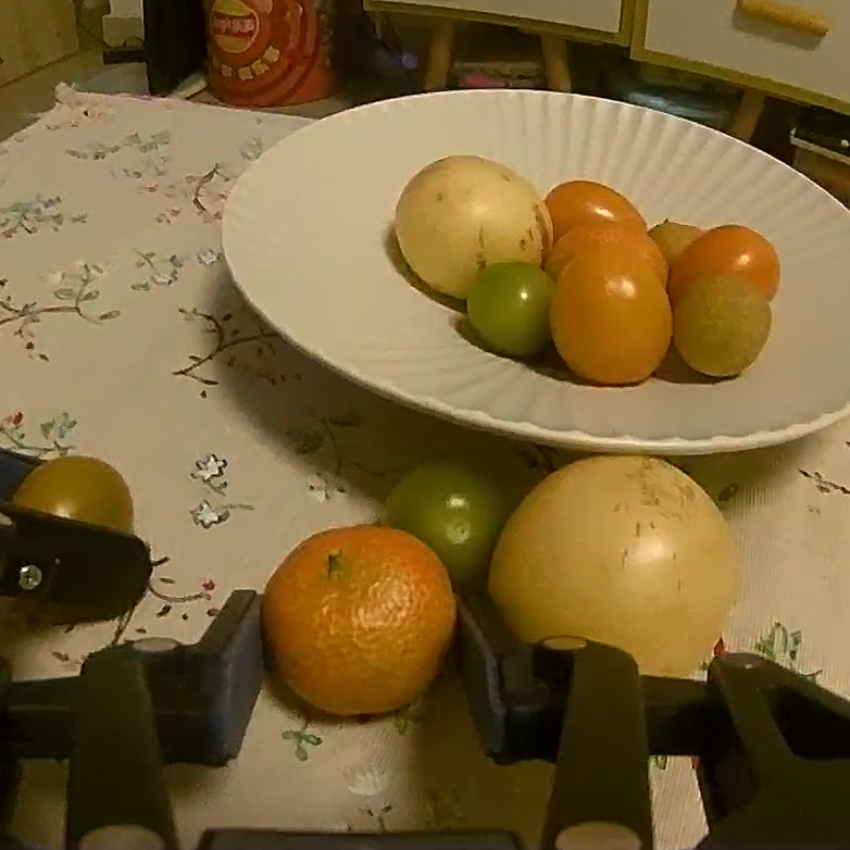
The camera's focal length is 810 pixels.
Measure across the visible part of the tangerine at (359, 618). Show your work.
True size ~ 3.4 cm
Opposite edges: (359, 525), (359, 717)
Size in pixels = 717 - 525 = 192 px
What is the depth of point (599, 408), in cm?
18.8
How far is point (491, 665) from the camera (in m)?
0.107
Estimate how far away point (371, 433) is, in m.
0.220
